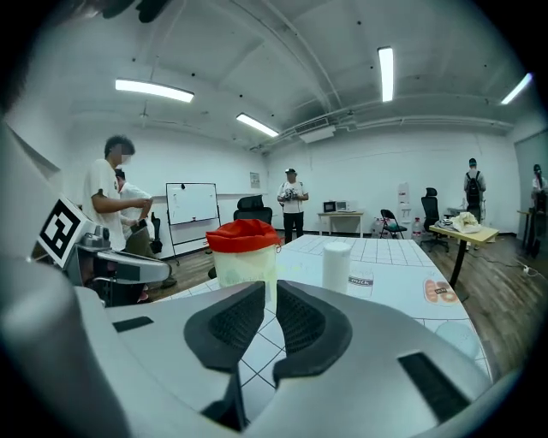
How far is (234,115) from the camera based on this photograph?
2743 mm

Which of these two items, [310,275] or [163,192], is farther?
[163,192]

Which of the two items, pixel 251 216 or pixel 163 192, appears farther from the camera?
pixel 163 192

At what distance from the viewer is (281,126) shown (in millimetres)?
3518

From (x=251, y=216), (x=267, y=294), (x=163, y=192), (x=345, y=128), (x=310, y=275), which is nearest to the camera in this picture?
(x=267, y=294)

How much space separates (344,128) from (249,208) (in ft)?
11.985

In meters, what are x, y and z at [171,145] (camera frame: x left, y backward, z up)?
(2.419, -2.412, 1.728)

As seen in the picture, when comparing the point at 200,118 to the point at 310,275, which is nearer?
the point at 310,275

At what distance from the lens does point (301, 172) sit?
4042 mm

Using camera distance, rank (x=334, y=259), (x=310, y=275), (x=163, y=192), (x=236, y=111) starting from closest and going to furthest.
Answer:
(x=334, y=259), (x=310, y=275), (x=163, y=192), (x=236, y=111)

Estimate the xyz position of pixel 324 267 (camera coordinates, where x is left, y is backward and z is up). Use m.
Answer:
(-0.120, -0.273, -0.116)

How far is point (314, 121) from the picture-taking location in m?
2.733

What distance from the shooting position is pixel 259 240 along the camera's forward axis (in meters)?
0.292

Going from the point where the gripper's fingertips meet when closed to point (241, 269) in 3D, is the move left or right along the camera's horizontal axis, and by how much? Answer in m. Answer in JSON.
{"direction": "left", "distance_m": 0.065}

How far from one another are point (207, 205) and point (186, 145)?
1662 mm

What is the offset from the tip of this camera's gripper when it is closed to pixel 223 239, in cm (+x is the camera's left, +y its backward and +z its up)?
(10.2, -16.8, 0.3)

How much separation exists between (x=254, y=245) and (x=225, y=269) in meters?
0.094

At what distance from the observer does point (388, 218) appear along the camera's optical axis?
7.615 ft

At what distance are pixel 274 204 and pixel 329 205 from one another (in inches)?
94.75

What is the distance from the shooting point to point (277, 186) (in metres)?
4.702

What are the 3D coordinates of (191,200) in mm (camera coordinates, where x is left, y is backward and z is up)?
(1906, -2752, 381)

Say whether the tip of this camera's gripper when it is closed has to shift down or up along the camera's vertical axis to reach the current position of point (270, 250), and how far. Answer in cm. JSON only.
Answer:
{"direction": "down", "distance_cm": 3.1}

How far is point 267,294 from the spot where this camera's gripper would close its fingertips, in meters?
0.258

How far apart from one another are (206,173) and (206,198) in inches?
27.76

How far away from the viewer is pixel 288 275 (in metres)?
0.472

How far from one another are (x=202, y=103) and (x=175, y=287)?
11.620 feet

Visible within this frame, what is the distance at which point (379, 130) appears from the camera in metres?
2.398
